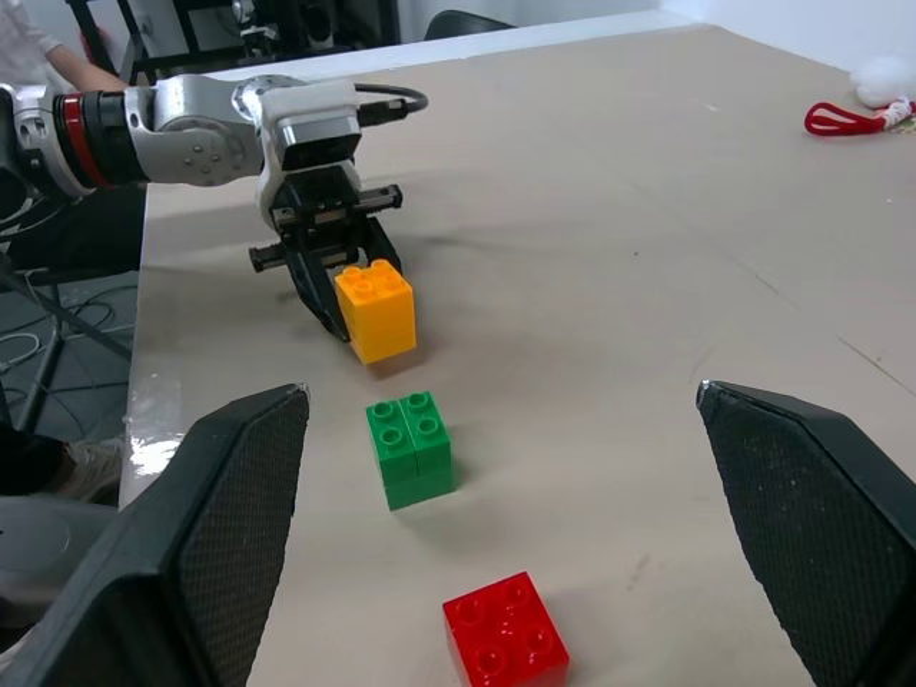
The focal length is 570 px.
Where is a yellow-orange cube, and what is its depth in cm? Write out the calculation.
Position in the image: (374, 294)
Edge pixels: (367, 268), (392, 355)
Span in pixels = √((392 − 367)² + (355 − 268)²) = 91 px
Physical span ≈ 4.8 cm
Depth = focal length × physical span / span in pixels = 570 × 4.8 / 91 = 30.1 cm
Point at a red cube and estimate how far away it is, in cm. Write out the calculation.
Position in the image: (504, 640)
Edge pixels: (455, 663), (552, 624)
Span in pixels = √((552 − 455)² + (663 − 624)²) = 105 px
Physical span ≈ 3.3 cm
Depth = focal length × physical span / span in pixels = 570 × 3.3 / 105 = 17.9 cm
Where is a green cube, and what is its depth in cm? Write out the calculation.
Position in the image: (427, 430)
Edge pixels: (417, 394), (438, 471)
Span in pixels = √((438 − 417)² + (471 − 394)²) = 80 px
Physical span ≈ 3.4 cm
Depth = focal length × physical span / span in pixels = 570 × 3.4 / 80 = 24.2 cm
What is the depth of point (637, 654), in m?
0.198
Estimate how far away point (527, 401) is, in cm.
29.1
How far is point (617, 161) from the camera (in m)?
0.501
